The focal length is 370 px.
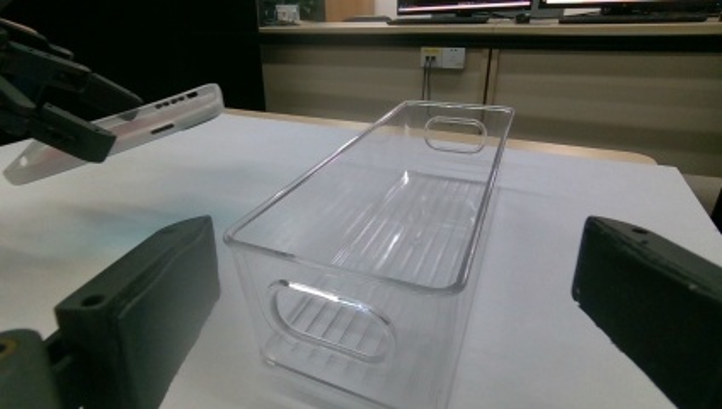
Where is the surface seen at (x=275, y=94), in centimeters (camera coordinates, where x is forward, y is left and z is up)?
(175.5, 40.1, 52.6)

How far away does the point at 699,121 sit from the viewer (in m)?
1.23

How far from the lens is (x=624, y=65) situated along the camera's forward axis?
122.3cm

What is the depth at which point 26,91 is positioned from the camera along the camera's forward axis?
26.4 centimetres

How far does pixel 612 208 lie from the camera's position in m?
0.30

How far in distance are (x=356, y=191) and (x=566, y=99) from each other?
4.457 ft

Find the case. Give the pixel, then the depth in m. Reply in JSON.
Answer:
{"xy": [126, 126], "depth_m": 0.272}

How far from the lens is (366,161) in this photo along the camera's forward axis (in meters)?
0.28

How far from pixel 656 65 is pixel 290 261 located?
59.92 inches

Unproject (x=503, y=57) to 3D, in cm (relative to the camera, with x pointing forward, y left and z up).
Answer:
(134.6, -52.6, 54.2)

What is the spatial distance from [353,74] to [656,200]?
140.1cm

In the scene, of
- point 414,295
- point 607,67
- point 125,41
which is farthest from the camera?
point 607,67

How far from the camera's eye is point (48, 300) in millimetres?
230

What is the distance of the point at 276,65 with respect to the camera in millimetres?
1679

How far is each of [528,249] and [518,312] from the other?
0.07 m

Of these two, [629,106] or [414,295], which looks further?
[629,106]

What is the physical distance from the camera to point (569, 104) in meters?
1.34

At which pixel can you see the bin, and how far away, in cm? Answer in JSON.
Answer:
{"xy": [382, 246], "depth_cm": 26.9}

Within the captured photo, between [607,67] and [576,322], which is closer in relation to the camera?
[576,322]
